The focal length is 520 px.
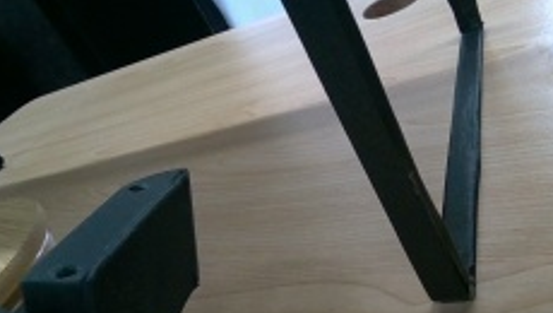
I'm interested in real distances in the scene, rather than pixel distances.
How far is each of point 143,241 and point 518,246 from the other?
0.123 metres

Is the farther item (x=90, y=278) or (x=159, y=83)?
(x=159, y=83)

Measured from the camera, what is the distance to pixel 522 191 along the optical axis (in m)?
0.175

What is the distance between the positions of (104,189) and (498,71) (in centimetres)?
26.0

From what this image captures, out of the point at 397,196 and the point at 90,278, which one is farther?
the point at 397,196

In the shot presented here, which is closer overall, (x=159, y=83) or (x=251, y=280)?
(x=251, y=280)

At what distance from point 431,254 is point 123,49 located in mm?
1645

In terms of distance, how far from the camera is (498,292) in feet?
0.484

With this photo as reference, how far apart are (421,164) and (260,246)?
77 mm

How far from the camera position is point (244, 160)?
302mm

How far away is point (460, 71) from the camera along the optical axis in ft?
0.855

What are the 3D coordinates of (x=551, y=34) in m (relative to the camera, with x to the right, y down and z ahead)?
(0.140, -0.062, 0.251)

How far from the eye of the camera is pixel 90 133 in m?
0.491

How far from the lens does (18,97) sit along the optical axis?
5.156ft

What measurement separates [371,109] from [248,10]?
1902 mm

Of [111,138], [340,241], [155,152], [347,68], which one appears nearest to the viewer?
[347,68]

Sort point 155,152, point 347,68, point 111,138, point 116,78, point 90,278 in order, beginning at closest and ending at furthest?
point 90,278 < point 347,68 < point 155,152 < point 111,138 < point 116,78

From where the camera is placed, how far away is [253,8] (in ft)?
6.336

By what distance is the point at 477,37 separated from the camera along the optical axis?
28.1 cm

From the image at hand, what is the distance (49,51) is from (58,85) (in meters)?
0.099

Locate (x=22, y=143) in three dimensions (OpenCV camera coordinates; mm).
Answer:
(-257, -13, 578)

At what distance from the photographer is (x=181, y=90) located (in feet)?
1.546

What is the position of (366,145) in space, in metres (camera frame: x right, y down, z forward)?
(0.022, -0.003, 0.124)
